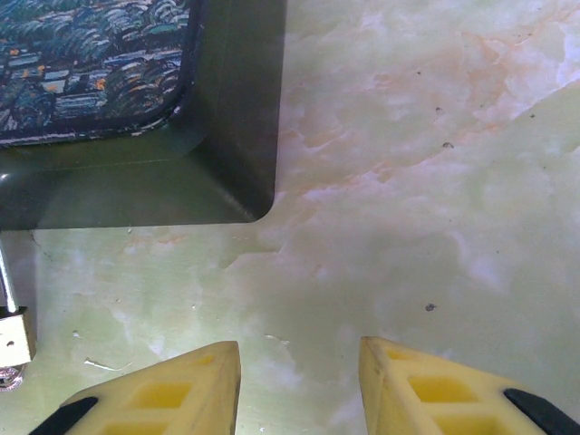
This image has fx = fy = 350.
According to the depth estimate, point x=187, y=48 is nine centimetres from the camera.
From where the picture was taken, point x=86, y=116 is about nine centimetres away.
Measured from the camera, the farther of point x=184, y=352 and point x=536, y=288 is point x=184, y=352.
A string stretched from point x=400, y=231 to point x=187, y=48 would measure eleven centimetres.
